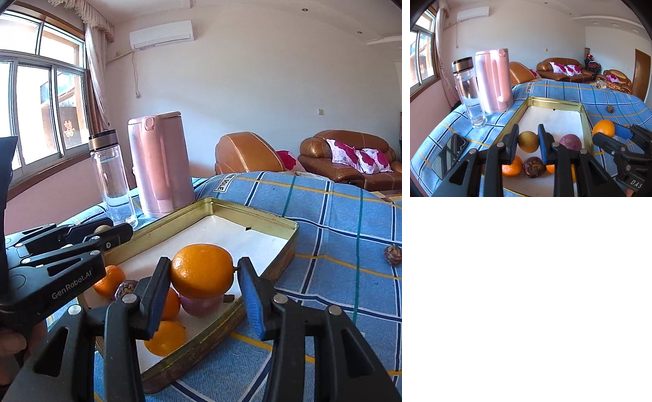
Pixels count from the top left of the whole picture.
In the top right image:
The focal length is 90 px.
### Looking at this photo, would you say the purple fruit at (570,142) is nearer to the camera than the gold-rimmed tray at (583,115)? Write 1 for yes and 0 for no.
1

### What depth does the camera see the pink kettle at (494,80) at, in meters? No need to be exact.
0.27

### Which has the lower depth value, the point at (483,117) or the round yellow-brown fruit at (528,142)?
round yellow-brown fruit at (528,142)

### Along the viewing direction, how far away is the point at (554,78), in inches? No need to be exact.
81

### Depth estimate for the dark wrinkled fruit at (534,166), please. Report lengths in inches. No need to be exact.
5

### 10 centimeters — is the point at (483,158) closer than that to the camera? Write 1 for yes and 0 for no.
1

